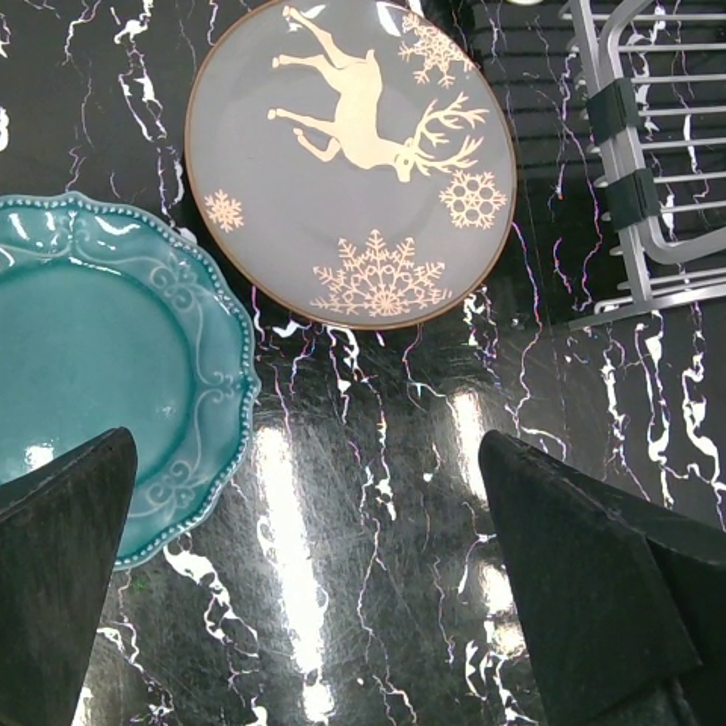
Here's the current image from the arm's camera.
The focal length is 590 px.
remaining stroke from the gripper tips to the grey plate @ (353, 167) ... 10.1 in
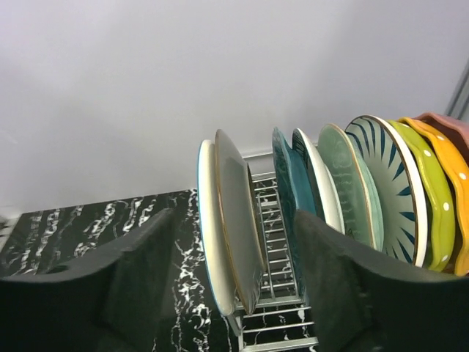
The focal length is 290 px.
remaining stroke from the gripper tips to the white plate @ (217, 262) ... 1.0 in
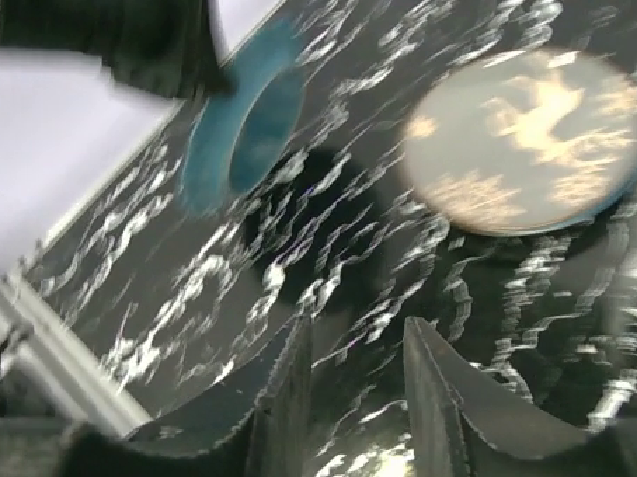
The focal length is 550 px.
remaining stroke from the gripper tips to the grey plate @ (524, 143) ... 12.7 in
